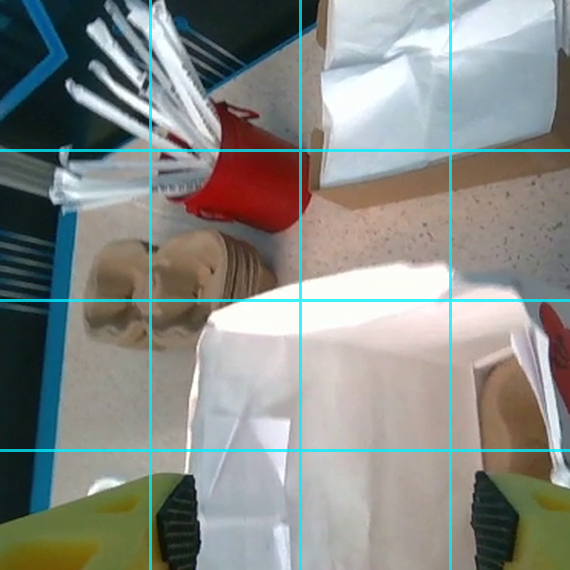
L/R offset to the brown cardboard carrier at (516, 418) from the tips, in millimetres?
About 118 mm right, I think.
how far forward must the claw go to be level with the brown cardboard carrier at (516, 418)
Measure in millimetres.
231 mm in the pointing direction.
